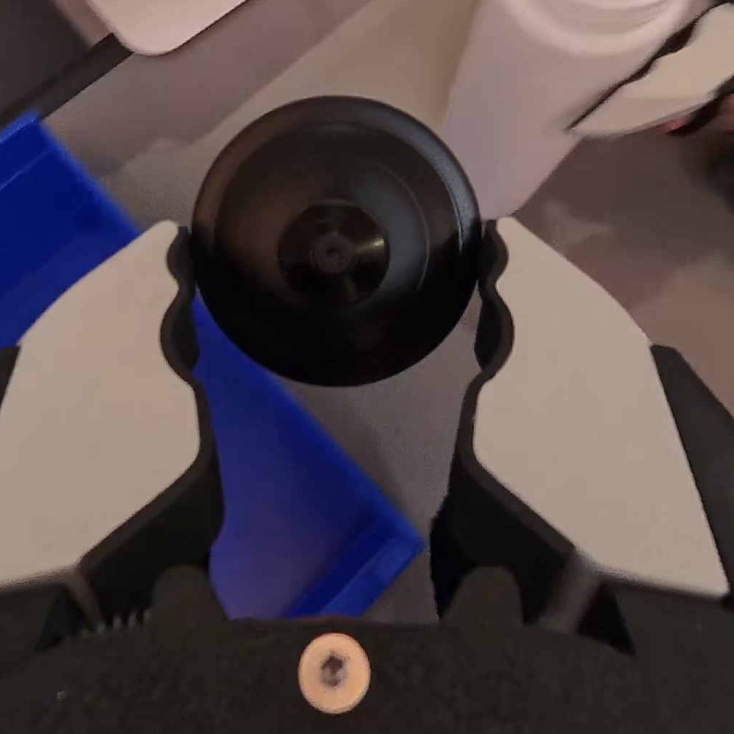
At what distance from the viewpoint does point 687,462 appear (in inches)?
3.00

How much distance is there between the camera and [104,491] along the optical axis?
0.230 feet

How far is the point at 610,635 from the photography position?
2.58 inches

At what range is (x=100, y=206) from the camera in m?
0.357

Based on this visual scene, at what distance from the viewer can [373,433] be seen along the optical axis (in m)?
0.366
